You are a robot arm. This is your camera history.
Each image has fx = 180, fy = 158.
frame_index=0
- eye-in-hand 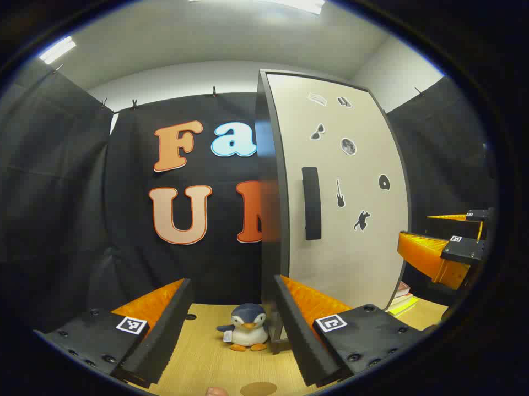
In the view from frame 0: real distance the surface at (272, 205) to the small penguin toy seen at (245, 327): 39 cm.
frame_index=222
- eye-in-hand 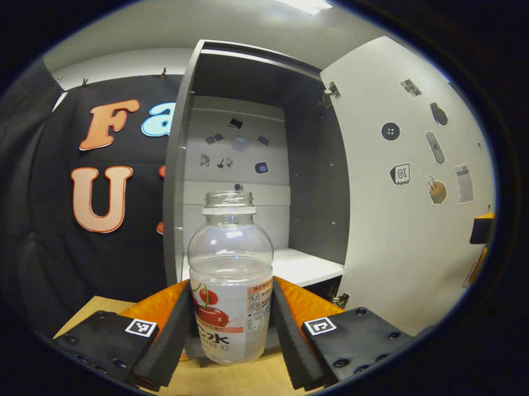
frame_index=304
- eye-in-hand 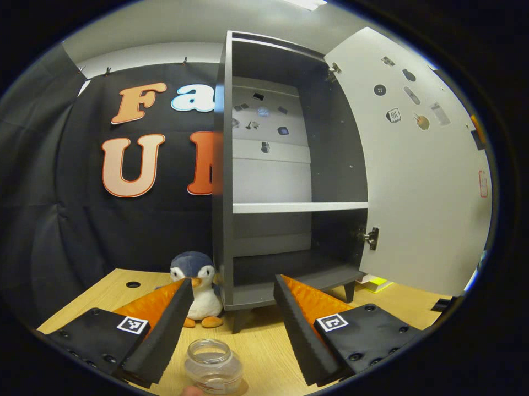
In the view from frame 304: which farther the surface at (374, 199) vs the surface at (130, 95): The surface at (130, 95).
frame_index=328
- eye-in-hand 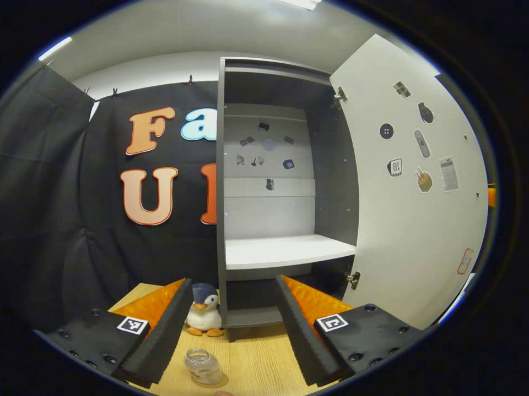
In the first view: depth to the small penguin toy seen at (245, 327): 35 cm.
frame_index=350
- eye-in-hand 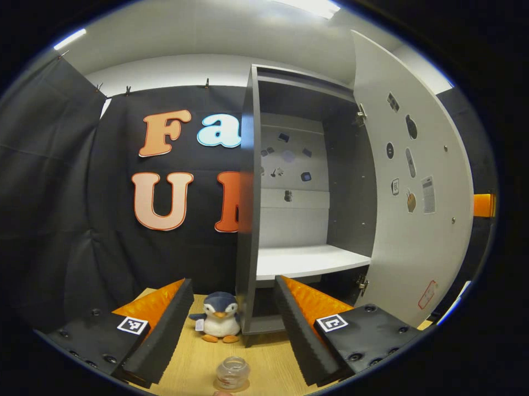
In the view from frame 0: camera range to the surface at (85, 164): 51 cm.
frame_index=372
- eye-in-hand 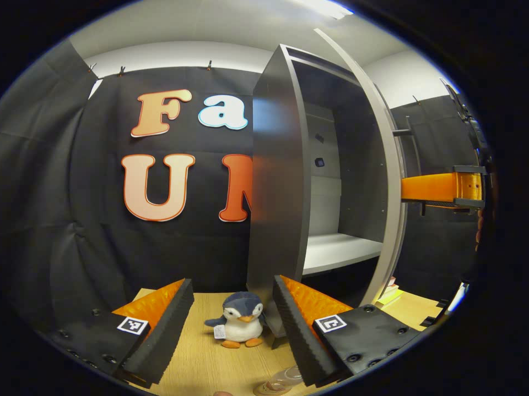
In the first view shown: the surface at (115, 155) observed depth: 67 cm.
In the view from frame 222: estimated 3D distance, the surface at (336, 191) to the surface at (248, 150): 31 cm.
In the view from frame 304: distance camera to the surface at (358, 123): 39 cm.
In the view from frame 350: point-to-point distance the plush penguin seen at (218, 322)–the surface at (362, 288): 42 cm.
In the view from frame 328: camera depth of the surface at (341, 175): 49 cm.
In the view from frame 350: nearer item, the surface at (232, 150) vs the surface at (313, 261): The surface at (313, 261).
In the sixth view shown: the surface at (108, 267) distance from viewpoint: 48 cm.
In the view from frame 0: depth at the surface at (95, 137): 57 cm.
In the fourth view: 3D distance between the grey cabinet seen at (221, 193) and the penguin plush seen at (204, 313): 38 cm.
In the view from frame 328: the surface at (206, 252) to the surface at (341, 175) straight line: 64 cm.
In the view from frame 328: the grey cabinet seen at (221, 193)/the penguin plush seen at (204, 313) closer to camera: The grey cabinet.
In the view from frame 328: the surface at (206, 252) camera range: 71 cm.
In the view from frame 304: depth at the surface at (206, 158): 63 cm.
